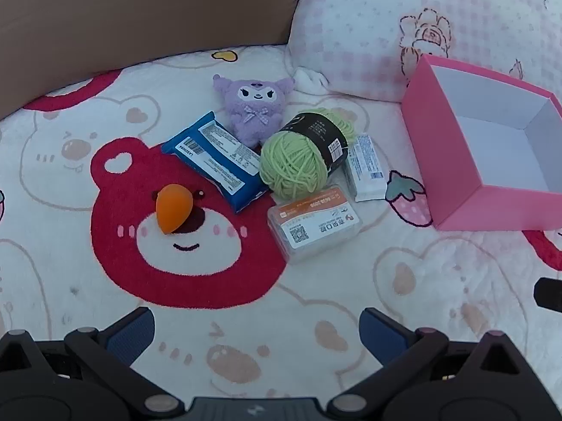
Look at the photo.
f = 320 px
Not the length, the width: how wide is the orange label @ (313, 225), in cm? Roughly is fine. Measured across, the orange label @ (313, 225) comes to 5 centimetres.
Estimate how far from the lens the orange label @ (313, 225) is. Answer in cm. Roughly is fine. Seen from the camera, the orange label @ (313, 225) lies at a depth of 32 centimetres.
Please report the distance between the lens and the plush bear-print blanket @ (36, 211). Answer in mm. The plush bear-print blanket @ (36, 211) appears at a camera distance of 354 millimetres.
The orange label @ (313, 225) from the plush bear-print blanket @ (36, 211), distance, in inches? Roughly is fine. The distance separating the orange label @ (313, 225) and the plush bear-print blanket @ (36, 211) is roughly 14 inches.
